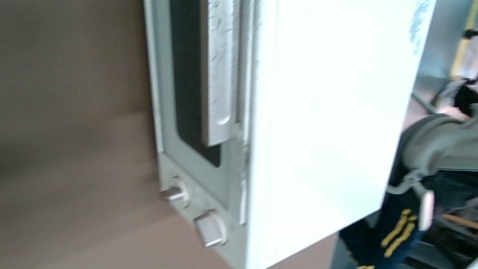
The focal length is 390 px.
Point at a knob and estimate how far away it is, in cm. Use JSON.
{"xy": [210, 226], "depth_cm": 37.5}
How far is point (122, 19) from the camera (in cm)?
39.2
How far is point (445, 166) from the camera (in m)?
1.406
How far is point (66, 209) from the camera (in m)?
0.445
